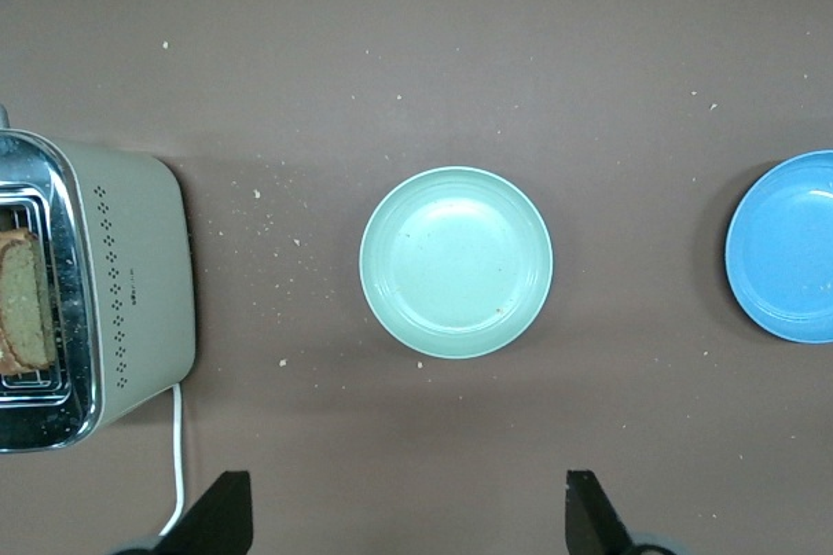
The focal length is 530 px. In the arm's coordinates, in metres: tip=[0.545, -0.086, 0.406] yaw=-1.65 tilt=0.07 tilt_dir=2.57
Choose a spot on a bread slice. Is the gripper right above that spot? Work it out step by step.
Bread slice: pixel (25, 312)
Spot straight below the gripper: (447, 281)
Gap right in the image ≈ -0.302 m
Gap up in the image ≈ 0.012 m (measured parallel to the ground, though from here the point appears below the landing spot)
Image right, in the arm's axes = (cos(yaw), sin(yaw)) = (cos(-1.65), sin(-1.65)) = (-0.079, -0.997)
Image up, in the arm's axes = (-sin(yaw), cos(yaw)) = (0.997, -0.079)
Move = gap right * image right + gap up * image up = -0.302 * (-0.079, -0.997) + 0.012 * (0.997, -0.079) = (0.036, 0.300) m
Goal = tip + move = (0.545, -0.086) + (0.036, 0.300) = (0.581, 0.214) m
Distance to move = sqrt(0.036^2 + 0.300^2) = 0.302 m
Lined up (within 0.02 m)? 0.302 >= 0.02, so no
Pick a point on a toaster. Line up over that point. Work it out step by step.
Toaster: pixel (102, 209)
Spot straight below the gripper: (447, 281)
Gap right in the image ≈ -0.271 m
Gap up in the image ≈ 0.085 m
Image right, in the arm's axes = (cos(yaw), sin(yaw)) = (cos(-1.65), sin(-1.65)) = (-0.079, -0.997)
Image up, in the arm's axes = (-sin(yaw), cos(yaw)) = (0.997, -0.079)
Move = gap right * image right + gap up * image up = -0.271 * (-0.079, -0.997) + 0.085 * (0.997, -0.079) = (0.106, 0.263) m
Goal = tip + move = (0.545, -0.086) + (0.106, 0.263) = (0.651, 0.177) m
Distance to move = sqrt(0.106^2 + 0.263^2) = 0.284 m
Lined up before moving (within 0.02 m)? 0.284 >= 0.02, so no
